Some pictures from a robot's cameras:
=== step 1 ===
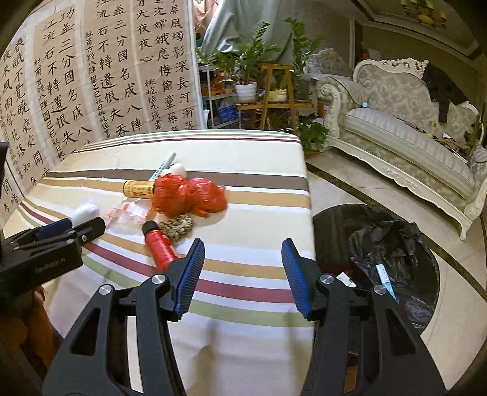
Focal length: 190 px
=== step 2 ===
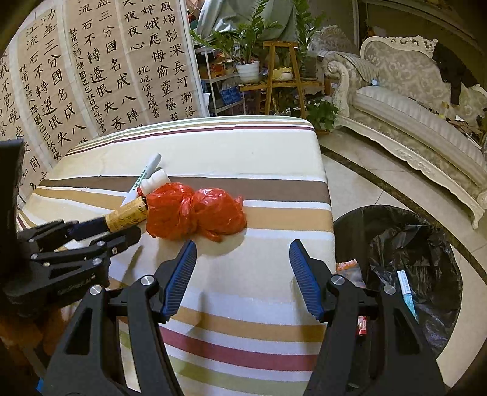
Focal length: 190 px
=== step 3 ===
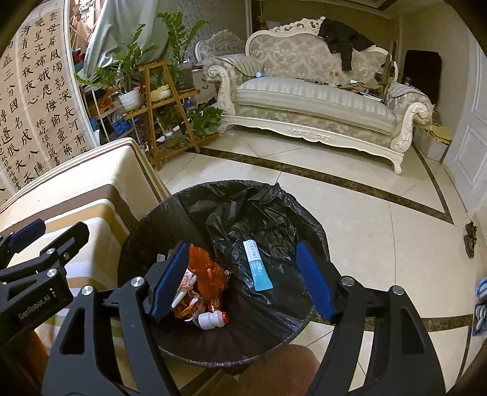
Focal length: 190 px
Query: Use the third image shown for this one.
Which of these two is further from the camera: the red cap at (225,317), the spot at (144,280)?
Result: The red cap at (225,317) is further away.
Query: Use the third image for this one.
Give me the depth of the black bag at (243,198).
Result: Estimated at 0.299 m.
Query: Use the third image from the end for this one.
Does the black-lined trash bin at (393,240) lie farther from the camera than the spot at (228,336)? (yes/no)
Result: Yes
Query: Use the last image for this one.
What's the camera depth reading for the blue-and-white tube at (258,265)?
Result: Depth: 0.256 m.
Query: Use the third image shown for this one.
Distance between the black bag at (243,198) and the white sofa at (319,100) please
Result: About 1.183 m apart.
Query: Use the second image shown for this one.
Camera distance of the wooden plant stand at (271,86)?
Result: 1.011 m, roughly.
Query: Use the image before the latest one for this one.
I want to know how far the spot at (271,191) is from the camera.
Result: The depth is 0.188 m.
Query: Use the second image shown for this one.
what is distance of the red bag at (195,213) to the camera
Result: The red bag at (195,213) sits about 0.147 m away.
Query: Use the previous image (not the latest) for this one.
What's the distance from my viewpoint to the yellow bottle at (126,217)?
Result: 0.164 m, roughly.
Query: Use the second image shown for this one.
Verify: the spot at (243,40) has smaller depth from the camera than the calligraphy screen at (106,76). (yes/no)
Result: No
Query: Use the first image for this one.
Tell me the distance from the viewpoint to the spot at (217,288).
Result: Roughly 0.143 m.
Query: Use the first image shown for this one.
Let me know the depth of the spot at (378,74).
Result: It's 1.268 m away.
